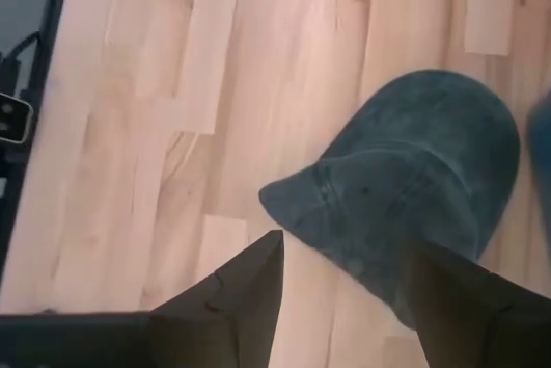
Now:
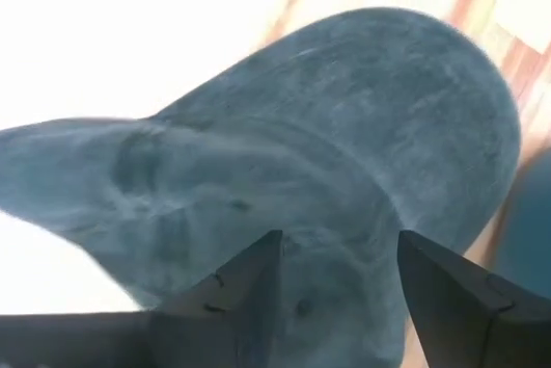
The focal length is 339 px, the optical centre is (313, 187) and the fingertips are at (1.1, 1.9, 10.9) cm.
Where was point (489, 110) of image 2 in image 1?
[474, 98]
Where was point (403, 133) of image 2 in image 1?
[431, 124]
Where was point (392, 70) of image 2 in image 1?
[415, 100]
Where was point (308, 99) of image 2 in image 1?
[380, 128]
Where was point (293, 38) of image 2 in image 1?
[365, 107]
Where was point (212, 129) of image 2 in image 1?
[344, 154]
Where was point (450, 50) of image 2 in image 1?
[441, 79]
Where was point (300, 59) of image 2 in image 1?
[371, 114]
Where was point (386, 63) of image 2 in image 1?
[411, 99]
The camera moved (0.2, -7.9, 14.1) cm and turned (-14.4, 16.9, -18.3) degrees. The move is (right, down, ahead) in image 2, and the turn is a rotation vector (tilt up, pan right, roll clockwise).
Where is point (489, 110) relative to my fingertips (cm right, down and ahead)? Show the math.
Same point in image 1: (474, 98)
Lens distortion: small
Without the rotation = (474, 98) rotated by (14.4, -16.9, 18.3) degrees = (404, 55)
Parallax in x = 404 - 489 = -85 px
Pixels from centre = 404 - 313 = 91 px
Depth = (focal length * move right - pixels from centre * move ahead) / parallax = (339 * 0.2 - 91 * 14.1) / (-85) = (67.8 - 1283.1) / (-85) = -1215.3 / (-85) = 14.3 cm
Right of the camera = (x - centre x) * depth / focal length = (489 - 313) * 14.3 / 339 = 7.4 cm
Down from the camera = (y - centre y) * depth / focal length = (110 - 187) * 14.3 / 339 = -3.2 cm
Offset = (right, down, depth) - fingertips = (7.4, -3.2, 14.3) - (1.1, 1.9, 10.9) = (6.3, -5.1, 3.4) cm
Between the fingers? no
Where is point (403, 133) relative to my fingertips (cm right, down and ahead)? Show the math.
Same point in image 1: (431, 124)
Lens distortion: small
Without the rotation = (431, 124) rotated by (14.4, -16.9, 18.3) degrees = (359, 64)
Parallax in y = 64 - 133 = -69 px
Pixels from centre = 64 - 187 = -123 px
Depth = (focal length * move down - pixels from centre * move ahead) / parallax = (339 * (-7.9) - (-123) * 14.1) / (-69) = (-2678.1 - (-1734.3)) / (-69) = -943.8 / (-69) = 13.7 cm
Right of the camera = (x - centre x) * depth / focal length = (403 - 313) * 13.7 / 339 = 3.6 cm
Down from the camera = (y - centre y) * depth / focal length = (133 - 187) * 13.7 / 339 = -2.2 cm
Offset = (right, down, depth) - fingertips = (3.6, -2.2, 13.7) - (1.1, 1.9, 10.9) = (2.5, -4.1, 2.8) cm
Between the fingers? no
